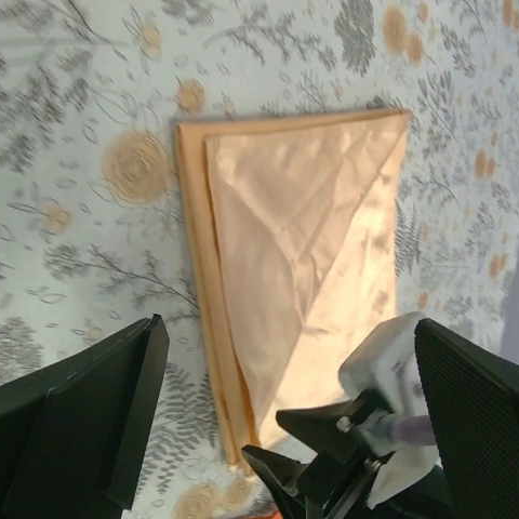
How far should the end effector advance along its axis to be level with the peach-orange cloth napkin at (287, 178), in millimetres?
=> 175 millimetres
